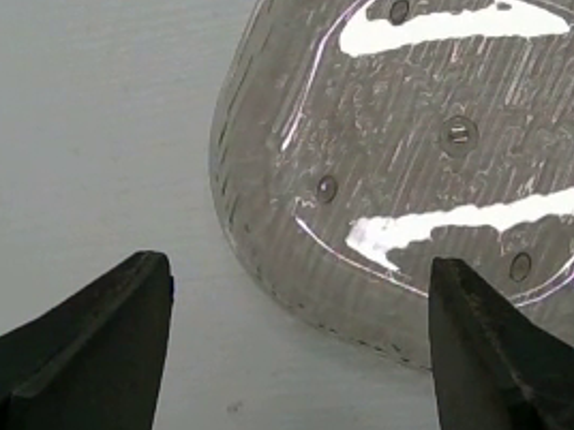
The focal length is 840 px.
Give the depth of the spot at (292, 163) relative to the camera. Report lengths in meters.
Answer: I'd say 0.272 m.
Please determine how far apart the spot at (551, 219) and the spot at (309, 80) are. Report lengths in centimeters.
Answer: I'd say 8.9 cm.
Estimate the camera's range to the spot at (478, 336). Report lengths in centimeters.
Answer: It's roughly 10.2 cm from the lens.
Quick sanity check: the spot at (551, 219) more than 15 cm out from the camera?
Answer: Yes
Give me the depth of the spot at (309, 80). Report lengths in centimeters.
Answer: It's 27.3 cm away.
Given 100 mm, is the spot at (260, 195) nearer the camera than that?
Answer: No
